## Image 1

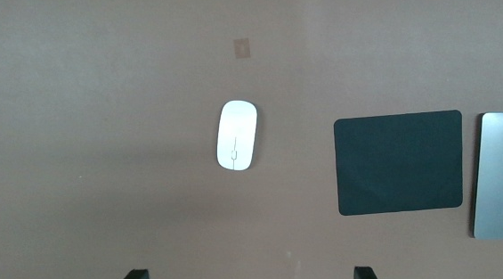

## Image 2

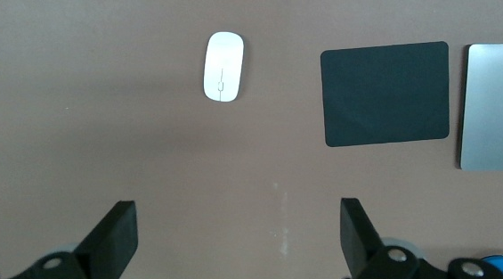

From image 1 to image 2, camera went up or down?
down
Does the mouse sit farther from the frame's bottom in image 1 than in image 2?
no
